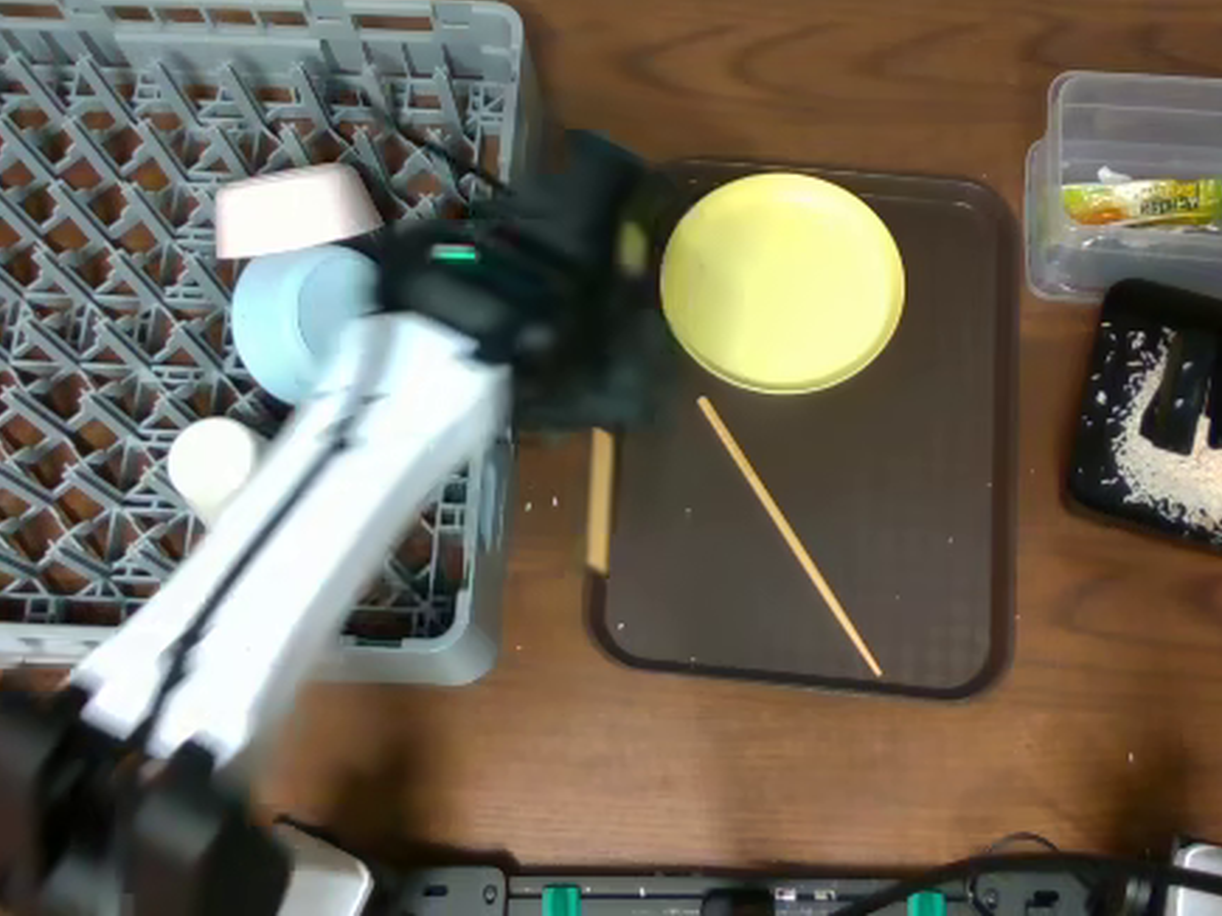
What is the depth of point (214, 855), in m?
0.400
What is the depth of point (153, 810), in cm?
39.7
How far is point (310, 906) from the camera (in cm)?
61.9
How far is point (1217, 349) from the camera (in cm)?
69.8
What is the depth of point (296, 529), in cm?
45.1
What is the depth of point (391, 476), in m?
0.478
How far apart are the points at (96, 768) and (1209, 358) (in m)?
0.577
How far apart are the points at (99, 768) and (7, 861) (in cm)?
4.9
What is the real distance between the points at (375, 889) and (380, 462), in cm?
32.6
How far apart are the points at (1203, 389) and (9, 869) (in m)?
0.600
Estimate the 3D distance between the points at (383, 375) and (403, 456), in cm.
3.3
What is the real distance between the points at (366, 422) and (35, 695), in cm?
14.2
